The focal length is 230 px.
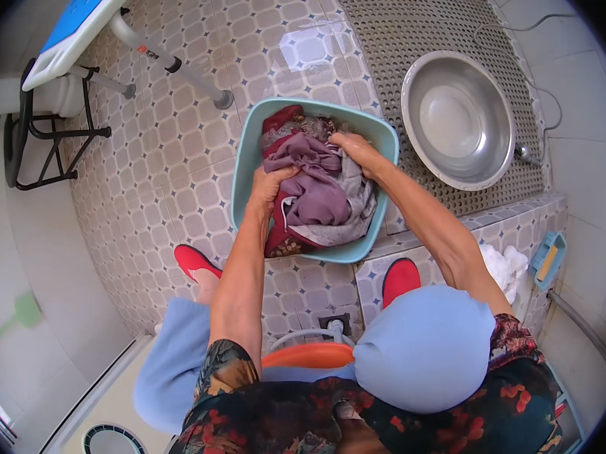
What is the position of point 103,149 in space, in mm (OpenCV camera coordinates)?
(-730, -294, 588)

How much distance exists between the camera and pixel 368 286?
0.511 metres

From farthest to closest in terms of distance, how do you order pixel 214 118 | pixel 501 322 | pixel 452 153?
pixel 214 118, pixel 452 153, pixel 501 322

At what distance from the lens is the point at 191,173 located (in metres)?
0.588

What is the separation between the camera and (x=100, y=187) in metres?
0.630

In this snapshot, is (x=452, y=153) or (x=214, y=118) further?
(x=214, y=118)

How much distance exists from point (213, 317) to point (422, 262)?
1.471 feet

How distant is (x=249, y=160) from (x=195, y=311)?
347 millimetres

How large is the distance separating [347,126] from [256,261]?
32.9cm

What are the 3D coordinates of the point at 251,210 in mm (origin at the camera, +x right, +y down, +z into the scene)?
(-97, -31, 433)

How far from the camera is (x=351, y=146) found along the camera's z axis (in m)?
0.405

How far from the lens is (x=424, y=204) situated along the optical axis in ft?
1.073

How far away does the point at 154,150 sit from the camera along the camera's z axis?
575mm

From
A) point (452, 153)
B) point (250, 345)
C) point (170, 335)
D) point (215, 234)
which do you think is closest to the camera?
point (250, 345)

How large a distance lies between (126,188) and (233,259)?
0.571 meters

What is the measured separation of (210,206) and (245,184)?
0.617ft

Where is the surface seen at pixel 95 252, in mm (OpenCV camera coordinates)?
(-918, 109, 724)

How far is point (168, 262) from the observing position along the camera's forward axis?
0.677 meters

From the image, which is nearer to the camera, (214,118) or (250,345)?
(250,345)

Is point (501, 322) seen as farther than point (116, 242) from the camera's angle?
No

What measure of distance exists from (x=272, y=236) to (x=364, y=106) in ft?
1.242

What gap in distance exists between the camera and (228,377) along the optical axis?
216 mm

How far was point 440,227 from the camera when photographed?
0.305 meters
